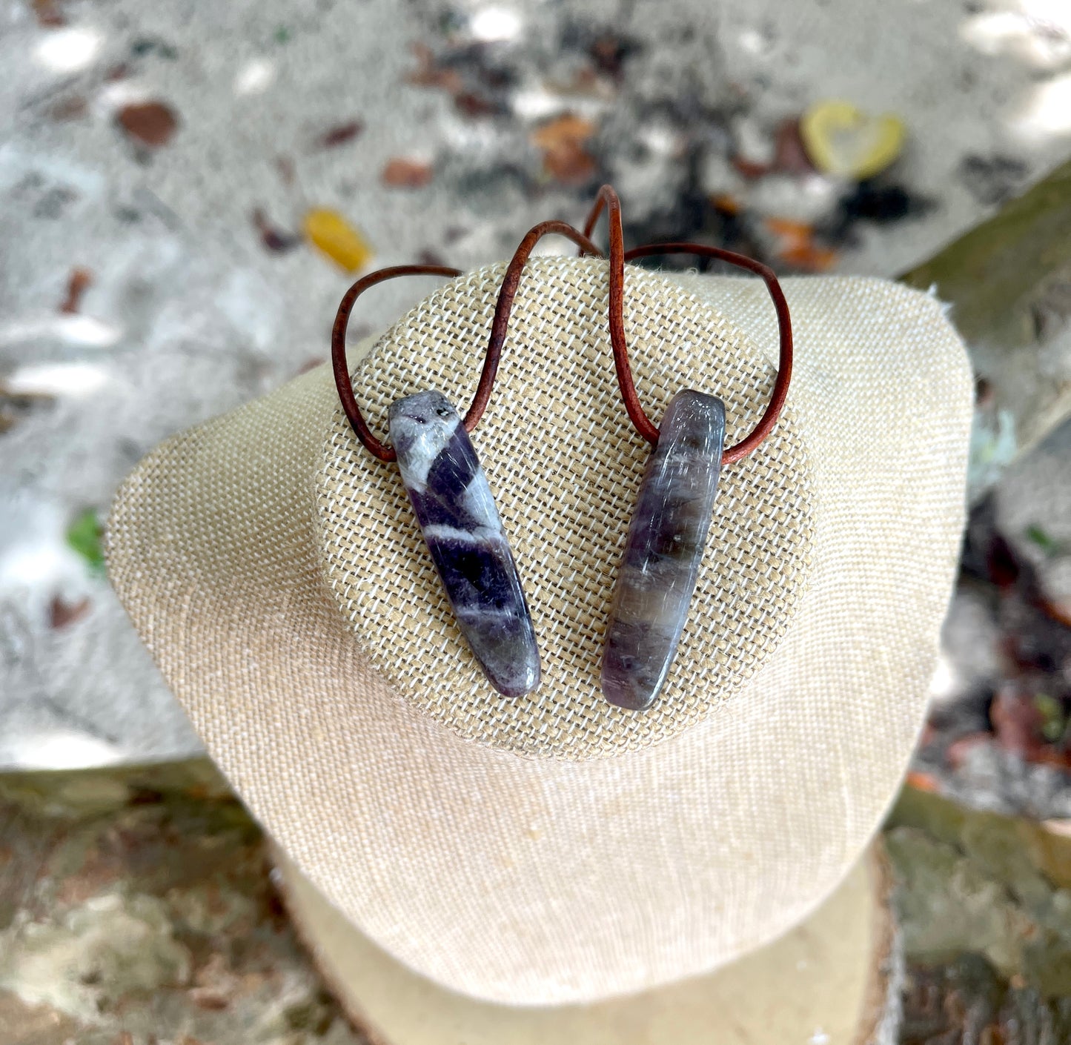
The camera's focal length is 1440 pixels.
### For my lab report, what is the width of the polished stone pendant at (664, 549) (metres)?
0.012 metres wide.

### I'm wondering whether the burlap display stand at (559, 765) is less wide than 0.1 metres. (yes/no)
no

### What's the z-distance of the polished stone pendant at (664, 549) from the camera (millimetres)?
Approximately 227 millimetres.

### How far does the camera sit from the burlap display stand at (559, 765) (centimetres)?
Looks like 27.4 centimetres.

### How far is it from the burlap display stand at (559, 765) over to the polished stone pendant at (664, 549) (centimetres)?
I get 6.5 centimetres.

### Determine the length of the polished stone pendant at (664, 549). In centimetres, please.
It measures roughly 5.1 centimetres.

